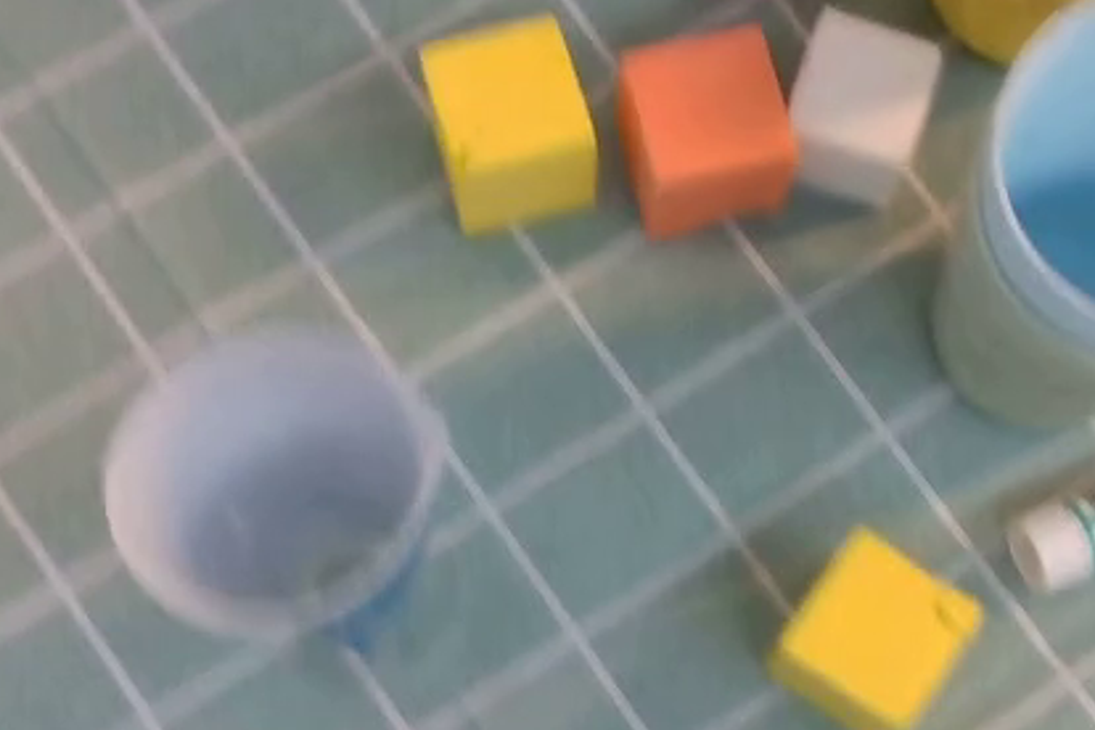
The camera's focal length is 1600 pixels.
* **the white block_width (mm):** 33
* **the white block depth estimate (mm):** 402
